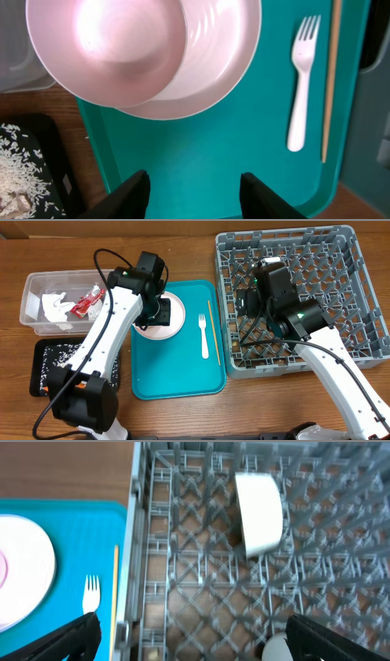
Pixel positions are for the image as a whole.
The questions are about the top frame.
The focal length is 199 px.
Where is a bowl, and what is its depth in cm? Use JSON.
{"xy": [107, 52], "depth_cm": 19.5}
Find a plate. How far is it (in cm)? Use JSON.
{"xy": [207, 67], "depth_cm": 21.0}
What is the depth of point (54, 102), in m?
0.217
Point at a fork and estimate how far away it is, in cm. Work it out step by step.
Pixel: (299, 91)
Endpoints: (290, 150), (308, 17)
Apparent span = sqrt((308 - 290)**2 + (150 - 17)**2) = 134 px
Physical span ~ 15.6 cm
Depth = focal length * physical span / apparent span = 199 * 15.6 / 134 = 23.2 cm
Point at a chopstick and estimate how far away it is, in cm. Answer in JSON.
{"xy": [329, 85], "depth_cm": 22.8}
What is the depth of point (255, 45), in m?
0.189
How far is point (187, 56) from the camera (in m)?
0.205
